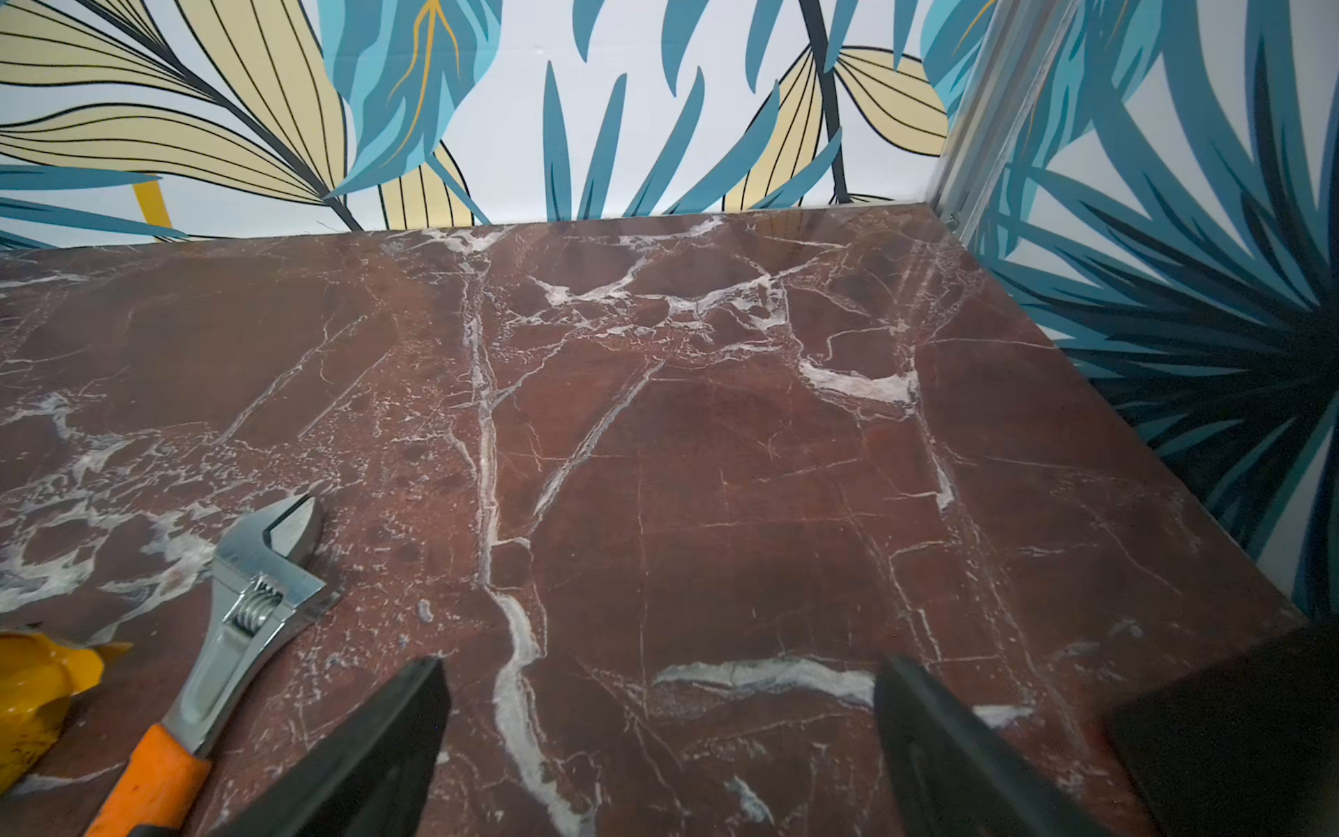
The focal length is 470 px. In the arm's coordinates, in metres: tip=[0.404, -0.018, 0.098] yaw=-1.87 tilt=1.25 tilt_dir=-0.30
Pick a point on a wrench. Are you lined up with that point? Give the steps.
Wrench: at (255, 578)
Going straight down, the gripper lands at: (661, 770)
Gap right in the picture ~ -0.160 m
Gap up in the picture ~ 0.055 m
Picture right, in the arm's axes = (cos(yaw), sin(yaw)) = (cos(-1.87), sin(-1.87)) = (-0.295, -0.956)
Picture up, in the arm's axes = (-sin(yaw), cos(yaw)) = (0.956, -0.295)
Move = gap right * picture right + gap up * picture up = -0.160 * (-0.295, -0.956) + 0.055 * (0.956, -0.295) = (0.100, 0.137) m
Goal = tip + move = (0.404, -0.018) + (0.100, 0.137) = (0.504, 0.119) m
Length of the move = sqrt(0.100**2 + 0.137**2) = 0.170 m
Lined up (within 0.02 m)? 0.170 >= 0.02, so no
